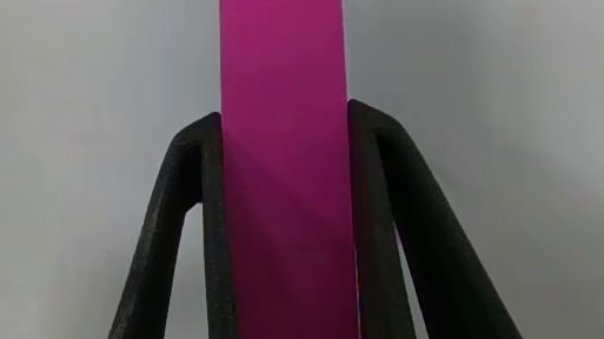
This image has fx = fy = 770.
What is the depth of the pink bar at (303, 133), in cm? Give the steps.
Real span ~ 2.0 cm
Edge pixels: (223, 138), (347, 131)
Span in pixels = sqrt((347 - 223)**2 + (138 - 131)**2) = 124 px
Depth = focal length * real span / span in pixels = 770 * 2.0 / 124 = 12.4 cm
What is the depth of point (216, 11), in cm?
16.4
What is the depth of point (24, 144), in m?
0.158
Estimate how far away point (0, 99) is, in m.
0.161
